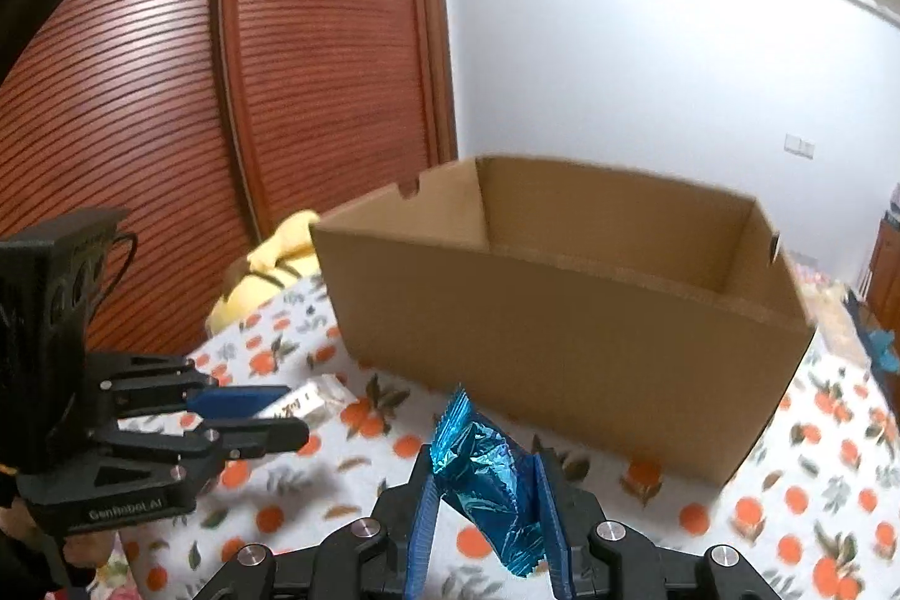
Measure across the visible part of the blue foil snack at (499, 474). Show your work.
Real size ~ 2.7 cm
Endpoints: (460, 512), (525, 451)
Apparent size = sqrt((525 - 460)**2 + (512 - 451)**2) = 89 px
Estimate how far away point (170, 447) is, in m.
0.10
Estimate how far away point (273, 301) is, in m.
0.41
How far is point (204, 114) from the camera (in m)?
0.53
